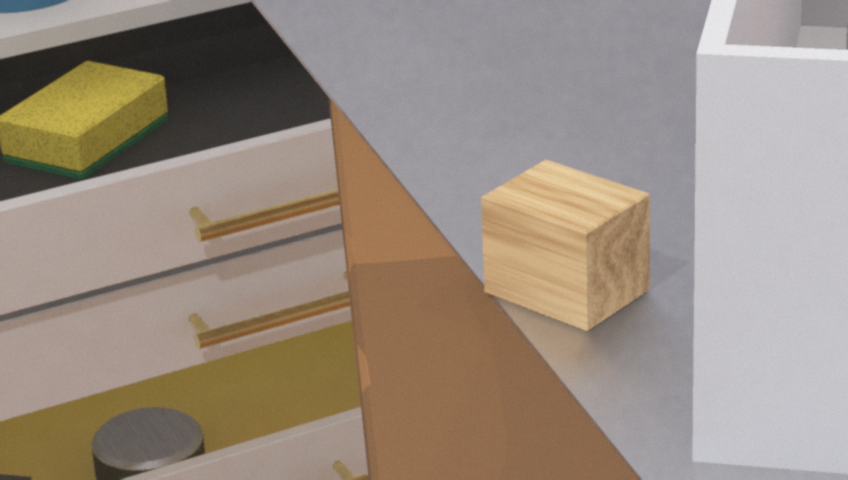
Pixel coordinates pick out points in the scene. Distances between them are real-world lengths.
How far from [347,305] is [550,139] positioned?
81.3 cm

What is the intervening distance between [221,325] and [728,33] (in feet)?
3.468

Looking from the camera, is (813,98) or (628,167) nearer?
(813,98)

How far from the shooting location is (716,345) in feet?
2.086

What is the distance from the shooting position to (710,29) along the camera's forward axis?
2.003 feet

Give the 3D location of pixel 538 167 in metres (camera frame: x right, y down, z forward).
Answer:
(0.035, -0.022, 0.740)

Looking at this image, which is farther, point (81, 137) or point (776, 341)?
point (81, 137)

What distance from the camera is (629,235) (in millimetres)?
720

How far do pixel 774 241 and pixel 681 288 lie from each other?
122 millimetres

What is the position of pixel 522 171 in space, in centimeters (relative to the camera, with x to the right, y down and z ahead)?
(3.3, -2.3, 81.3)

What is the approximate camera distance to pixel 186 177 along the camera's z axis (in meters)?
1.553

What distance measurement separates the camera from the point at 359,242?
0.777 meters

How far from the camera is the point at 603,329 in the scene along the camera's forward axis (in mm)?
718

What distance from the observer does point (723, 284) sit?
0.627 meters

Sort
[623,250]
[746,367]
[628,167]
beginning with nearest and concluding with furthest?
[746,367], [623,250], [628,167]

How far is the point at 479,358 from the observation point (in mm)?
710

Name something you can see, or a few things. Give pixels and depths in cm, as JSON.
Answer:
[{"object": "block", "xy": [566, 244], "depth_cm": 70.9}]

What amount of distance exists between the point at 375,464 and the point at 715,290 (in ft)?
0.352
